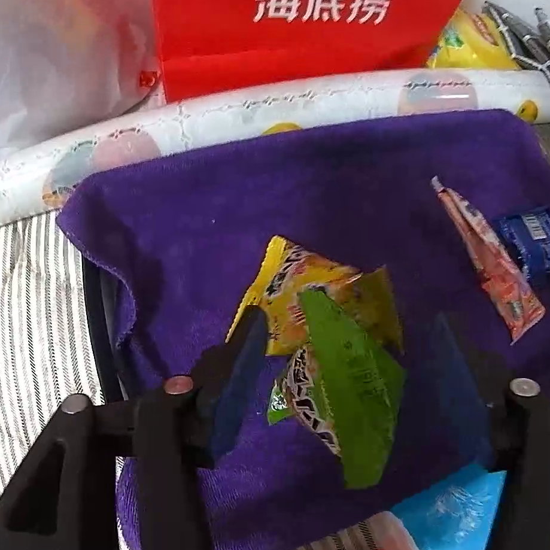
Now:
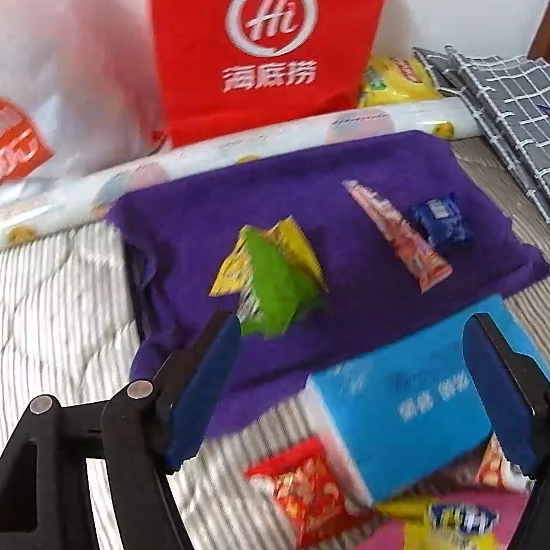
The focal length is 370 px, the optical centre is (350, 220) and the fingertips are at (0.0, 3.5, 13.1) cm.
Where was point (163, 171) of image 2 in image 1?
[149, 141]
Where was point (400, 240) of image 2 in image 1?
[492, 271]
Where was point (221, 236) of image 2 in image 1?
[238, 251]
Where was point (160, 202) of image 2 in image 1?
[142, 191]
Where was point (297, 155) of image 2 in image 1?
[355, 128]
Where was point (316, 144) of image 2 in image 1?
[384, 114]
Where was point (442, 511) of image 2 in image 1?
out of view
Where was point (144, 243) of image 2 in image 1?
[117, 265]
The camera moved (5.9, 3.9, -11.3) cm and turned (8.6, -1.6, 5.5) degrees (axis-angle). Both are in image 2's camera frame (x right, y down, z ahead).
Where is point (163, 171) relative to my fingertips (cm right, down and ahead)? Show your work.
Same point in image 1: (149, 141)
Lens distortion: large, but it mostly cancels out here
Without the rotation = (149, 141) rotated by (-8.6, 1.6, -5.5) degrees = (162, 217)
Parallax in y = 217 − 171 = 46 px
Pixels from centre = 217 − 220 = -3 px
Depth = (focal length × move down − pixels from centre × move ahead) / parallax = (370 × 3.9 − (-3) × (-11.3)) / 46 = (1443 − 33.9) / 46 = 1409.1 / 46 = 30.6 cm
Right of the camera ≈ -17.2 cm
Down from the camera ≈ -4.5 cm
Offset = (right, down, depth) − fingertips = (-17.2, -4.5, 30.6) − (0.0, 3.5, 13.1) = (-17.2, -8.0, 17.5) cm
If I closed now, would that point be between the fingertips? no
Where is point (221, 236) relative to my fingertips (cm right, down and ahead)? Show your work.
Same point in image 1: (238, 251)
Lens distortion: small
Without the rotation = (238, 251) rotated by (-8.6, 1.6, -5.5) degrees = (253, 318)
Parallax in y = 318 − 236 = 82 px
Pixels from centre = 318 − 220 = 98 px
Depth = (focal length × move down − pixels from centre × move ahead) / parallax = (370 × 3.9 − 98 × (-11.3)) / 82 = (1443 − (-1107.4)) / 82 = 2550.4 / 82 = 31.1 cm
Right of the camera ≈ -11.4 cm
Down from the camera ≈ 1.4 cm
Offset = (right, down, depth) − fingertips = (-11.4, 1.4, 31.1) − (0.0, 3.5, 13.1) = (-11.4, -2.1, 18.0) cm
If I closed now, would that point be between the fingertips? no
